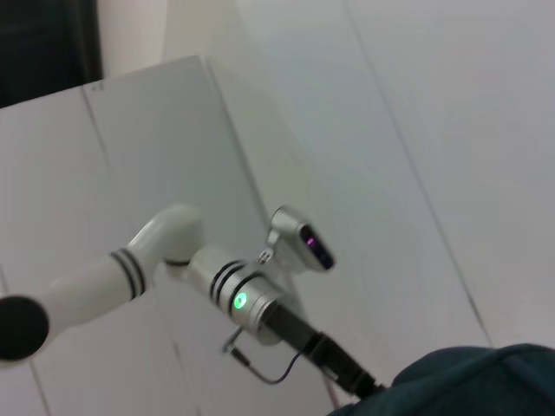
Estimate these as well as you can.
From the viewpoint of this photo, the spot at pixel (347,226) is 1115mm away.
Between the spot at pixel (447,131) and the spot at pixel (88,369), the greater distance from the camera belongs to the spot at pixel (88,369).
The z-distance from the camera to the spot at pixel (168,372) is 1542mm.
The z-distance from the camera to the spot at pixel (491,140) is 670mm.
As far as I can tell, the spot at pixel (533,267) is 678mm from the camera.
